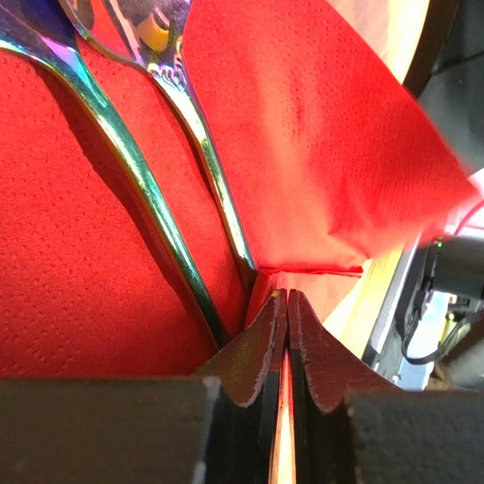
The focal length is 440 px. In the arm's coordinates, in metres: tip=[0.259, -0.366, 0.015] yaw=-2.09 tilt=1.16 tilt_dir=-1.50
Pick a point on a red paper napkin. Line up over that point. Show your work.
Red paper napkin: at (11, 273)
Spot straight below the gripper: (286, 301)
Offset right in the image ≈ -0.082 m
Offset up in the image ≈ 0.039 m
Image right, in the arm's axes = (cos(yaw), sin(yaw)) = (cos(-2.09), sin(-2.09)) = (-0.496, -0.868)
Image up, in the arm's axes = (-sin(yaw), cos(yaw)) = (0.868, -0.496)
Move = offset right * image right + offset up * image up = -0.082 * (-0.496, -0.868) + 0.039 * (0.868, -0.496) = (0.075, 0.052) m
New position = tip + move = (0.259, -0.366) + (0.075, 0.052) = (0.334, -0.314) m
Length of the move = sqrt(0.075^2 + 0.052^2) = 0.091 m
Lined up before the move (within 0.02 m)? 0.091 >= 0.02, so no
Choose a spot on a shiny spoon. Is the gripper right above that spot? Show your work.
Shiny spoon: at (21, 25)
Spot straight below the gripper: (286, 301)
Offset right in the image ≈ -0.075 m
Offset up in the image ≈ 0.077 m
Image right, in the arm's axes = (cos(yaw), sin(yaw)) = (cos(-2.09), sin(-2.09)) = (-0.496, -0.868)
Image up, in the arm's axes = (-sin(yaw), cos(yaw)) = (0.868, -0.496)
Move = offset right * image right + offset up * image up = -0.075 * (-0.496, -0.868) + 0.077 * (0.868, -0.496) = (0.104, 0.027) m
New position = tip + move = (0.259, -0.366) + (0.104, 0.027) = (0.363, -0.339) m
Length of the move = sqrt(0.104^2 + 0.027^2) = 0.107 m
Lined up (within 0.02 m)? 0.107 >= 0.02, so no
